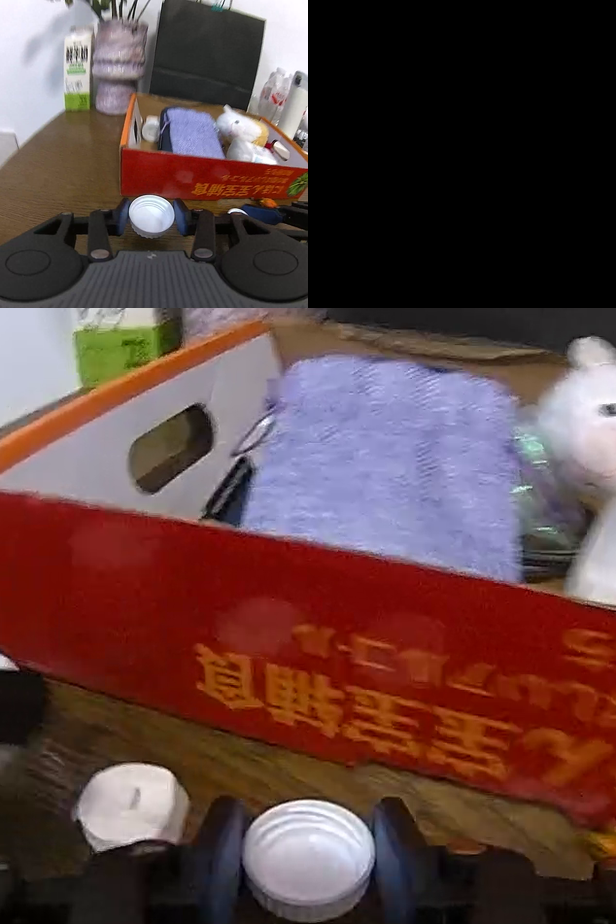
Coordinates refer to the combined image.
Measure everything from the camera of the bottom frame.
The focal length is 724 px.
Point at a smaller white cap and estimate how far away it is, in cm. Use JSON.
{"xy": [307, 856], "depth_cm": 11.9}
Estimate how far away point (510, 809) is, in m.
0.183
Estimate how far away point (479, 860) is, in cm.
9.5
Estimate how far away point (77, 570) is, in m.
0.188
